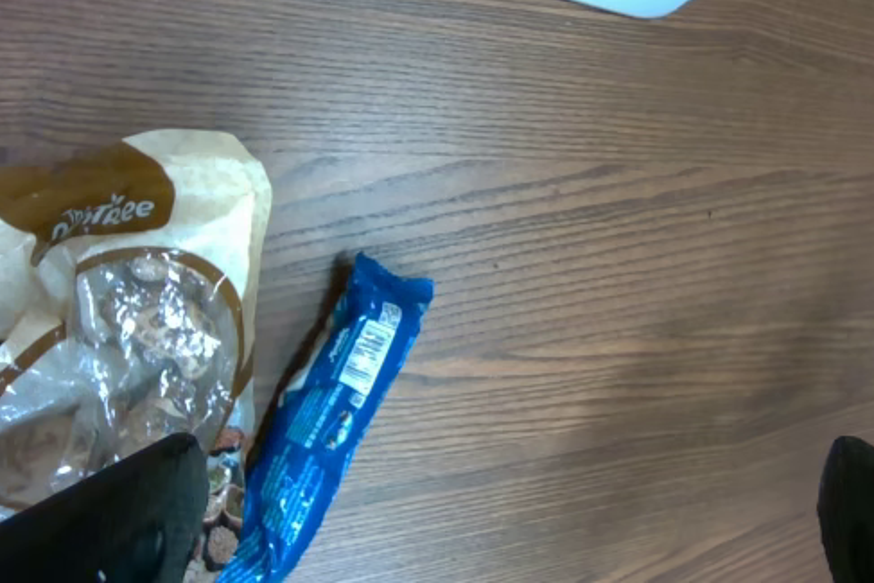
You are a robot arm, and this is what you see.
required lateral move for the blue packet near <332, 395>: left
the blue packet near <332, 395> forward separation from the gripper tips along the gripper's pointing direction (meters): 0.163
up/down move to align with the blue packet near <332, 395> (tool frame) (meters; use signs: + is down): 0.117
